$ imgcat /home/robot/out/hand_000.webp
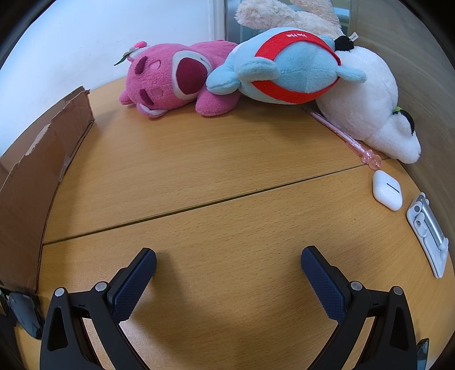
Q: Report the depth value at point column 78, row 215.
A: ~0.127 meters
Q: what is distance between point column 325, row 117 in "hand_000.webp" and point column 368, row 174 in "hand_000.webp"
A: ~0.109 meters
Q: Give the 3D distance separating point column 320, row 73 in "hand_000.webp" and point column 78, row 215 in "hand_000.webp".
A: ~0.265 meters
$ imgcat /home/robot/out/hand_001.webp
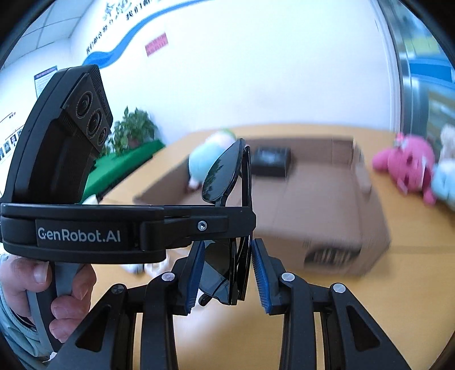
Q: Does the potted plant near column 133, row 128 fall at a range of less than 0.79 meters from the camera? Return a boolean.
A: False
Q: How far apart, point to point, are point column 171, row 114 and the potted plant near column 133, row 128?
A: ~0.307 meters
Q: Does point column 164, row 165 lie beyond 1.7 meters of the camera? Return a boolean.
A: False
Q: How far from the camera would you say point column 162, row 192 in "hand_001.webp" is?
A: ~0.401 meters
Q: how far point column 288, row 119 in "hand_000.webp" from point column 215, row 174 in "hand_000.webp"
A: ~0.146 meters
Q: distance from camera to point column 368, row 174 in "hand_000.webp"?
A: ~0.161 meters
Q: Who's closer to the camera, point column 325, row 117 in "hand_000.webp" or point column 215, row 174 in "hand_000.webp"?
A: Point column 215, row 174 in "hand_000.webp"
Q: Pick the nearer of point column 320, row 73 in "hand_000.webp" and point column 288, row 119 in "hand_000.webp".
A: Point column 320, row 73 in "hand_000.webp"
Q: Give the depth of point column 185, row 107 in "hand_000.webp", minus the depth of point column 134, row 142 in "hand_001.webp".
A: -0.967 meters
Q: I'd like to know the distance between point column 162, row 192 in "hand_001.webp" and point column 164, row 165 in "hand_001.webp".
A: ~0.347 meters
